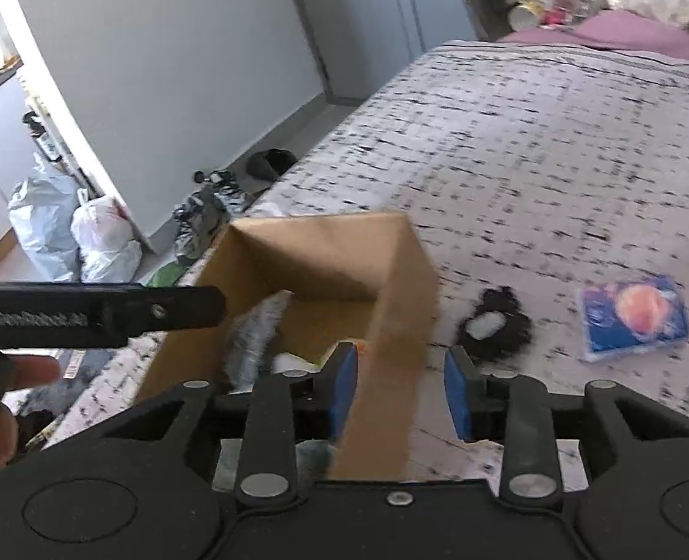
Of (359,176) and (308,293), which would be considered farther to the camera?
(359,176)

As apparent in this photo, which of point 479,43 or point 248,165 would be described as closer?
point 479,43

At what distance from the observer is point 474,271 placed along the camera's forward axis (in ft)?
1.184

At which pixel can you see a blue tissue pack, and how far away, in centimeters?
[634,319], 25.0 centimeters

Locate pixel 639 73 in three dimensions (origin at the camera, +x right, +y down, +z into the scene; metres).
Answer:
(0.387, -0.272, 0.466)

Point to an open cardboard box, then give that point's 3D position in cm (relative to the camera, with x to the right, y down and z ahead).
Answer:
(320, 261), at (-1.9, -1.4, 35.5)

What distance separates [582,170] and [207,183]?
1.254 meters

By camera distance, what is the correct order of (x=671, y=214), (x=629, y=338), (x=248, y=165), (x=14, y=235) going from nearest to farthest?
(x=629, y=338), (x=671, y=214), (x=248, y=165), (x=14, y=235)

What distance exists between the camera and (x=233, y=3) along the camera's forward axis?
1306mm

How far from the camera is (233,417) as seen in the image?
0.293 ft

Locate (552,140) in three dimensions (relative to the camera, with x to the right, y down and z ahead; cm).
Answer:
(22.5, -15.1, 44.3)

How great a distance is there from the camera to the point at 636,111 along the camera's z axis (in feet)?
1.397

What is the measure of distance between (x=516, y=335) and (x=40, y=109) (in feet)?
5.203

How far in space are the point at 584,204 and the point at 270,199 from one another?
13.32 inches

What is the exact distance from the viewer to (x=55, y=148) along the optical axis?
1300 millimetres

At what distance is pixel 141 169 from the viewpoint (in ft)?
4.261

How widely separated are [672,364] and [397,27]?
139.5 cm

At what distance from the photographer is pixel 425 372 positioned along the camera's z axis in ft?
1.033

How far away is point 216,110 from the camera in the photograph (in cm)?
142.5
